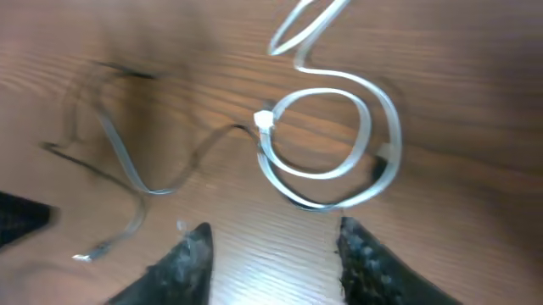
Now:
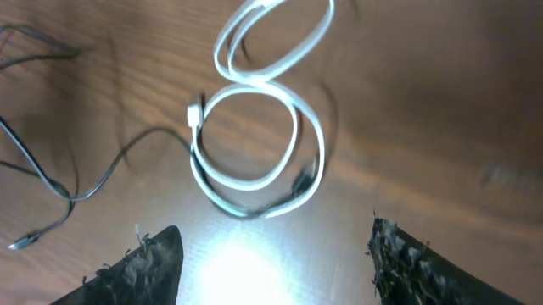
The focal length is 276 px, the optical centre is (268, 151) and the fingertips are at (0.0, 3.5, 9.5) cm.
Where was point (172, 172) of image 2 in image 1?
[243, 172]
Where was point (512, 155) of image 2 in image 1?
out of view
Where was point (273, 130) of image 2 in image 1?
[342, 124]
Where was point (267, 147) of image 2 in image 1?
[338, 140]
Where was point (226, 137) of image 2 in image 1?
[296, 135]
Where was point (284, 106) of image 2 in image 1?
[351, 101]
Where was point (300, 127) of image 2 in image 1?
[370, 118]
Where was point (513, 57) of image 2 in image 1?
out of view
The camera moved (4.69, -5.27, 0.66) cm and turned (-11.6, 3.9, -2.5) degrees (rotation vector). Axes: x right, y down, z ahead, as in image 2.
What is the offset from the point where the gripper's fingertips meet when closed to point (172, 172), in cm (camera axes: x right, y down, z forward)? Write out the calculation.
Same point in image 1: (243, 172)
Lens distortion: small
Corrected for the turn = (243, 172) rotated by (11.6, -3.9, 2.5) degrees = (224, 114)
Shift in y = 114 - 172 = -58 px
Pixels from centre = 114 - 151 = -37 px
Depth = (focal length × move down - pixels from centre × move ahead) / shift = (276 × (-5.27) - (-37) × 0.66) / (-58) = (-1454.52 - (-24.42)) / (-58) = -1430.1 / (-58) = 24.7 cm
Right of the camera = (x - centre x) × depth / focal length = (172 - 268) × 24.7 / 276 = -8.6 cm
Down from the camera = (y - centre y) × depth / focal length = (172 - 151) × 24.7 / 276 = 1.9 cm
Offset = (right, down, depth) - fingertips = (-8.6, 1.9, 24.7) - (0.0, 3.5, 9.5) = (-8.6, -1.6, 15.2) cm
Between the fingers? no
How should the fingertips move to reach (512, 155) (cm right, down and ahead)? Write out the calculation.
Same point in image 1: out of view, so can't triangulate
Estimated depth ≈ 18.9 cm
Right of the camera ≈ 16.9 cm
Down from the camera ≈ 0.3 cm
Offset = (right, down, depth) - fingertips = (16.9, 0.3, 18.9) - (0.0, 3.5, 9.5) = (16.9, -3.2, 9.4) cm
Between the fingers? no
